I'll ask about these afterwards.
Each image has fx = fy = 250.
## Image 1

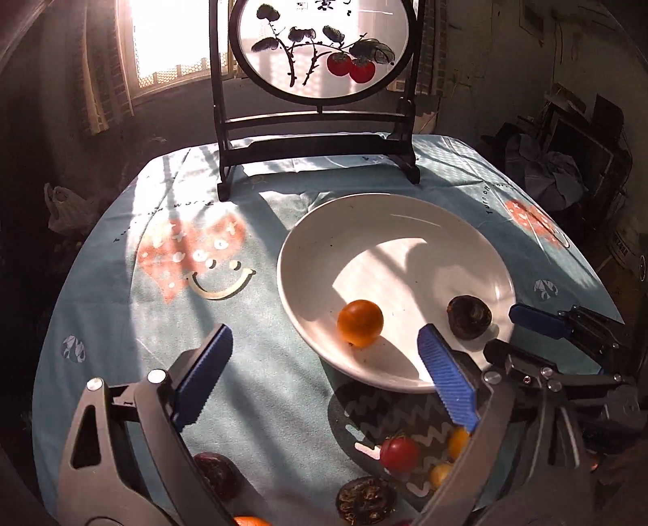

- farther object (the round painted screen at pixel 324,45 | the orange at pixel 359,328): round painted screen
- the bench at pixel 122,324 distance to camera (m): 0.197
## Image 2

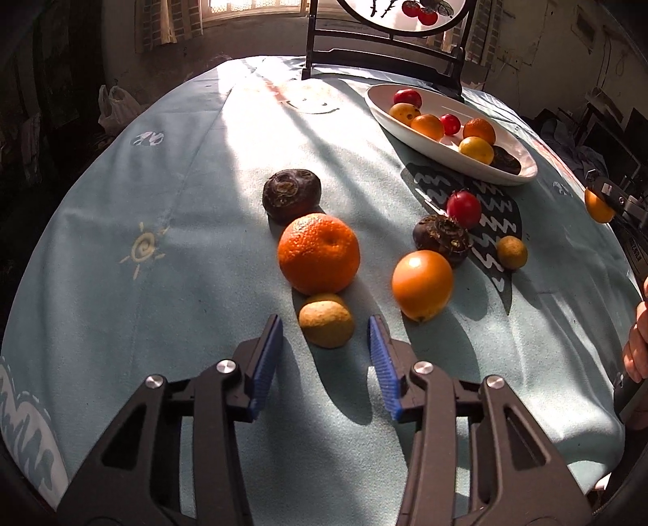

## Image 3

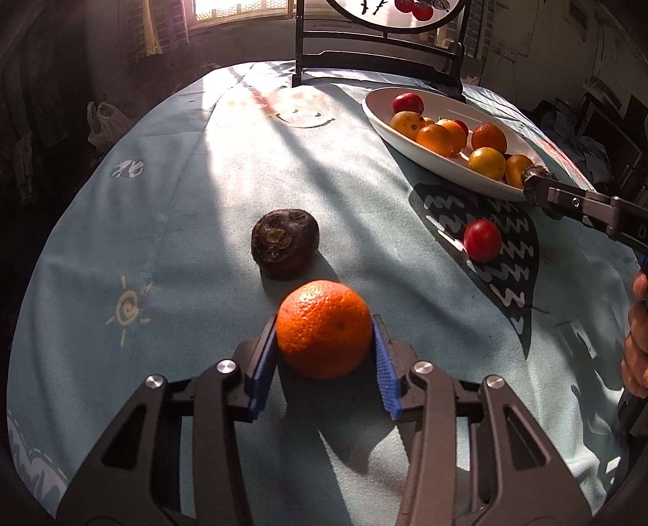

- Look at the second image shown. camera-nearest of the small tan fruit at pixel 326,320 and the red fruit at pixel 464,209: small tan fruit
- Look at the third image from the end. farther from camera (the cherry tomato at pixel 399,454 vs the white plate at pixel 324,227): white plate
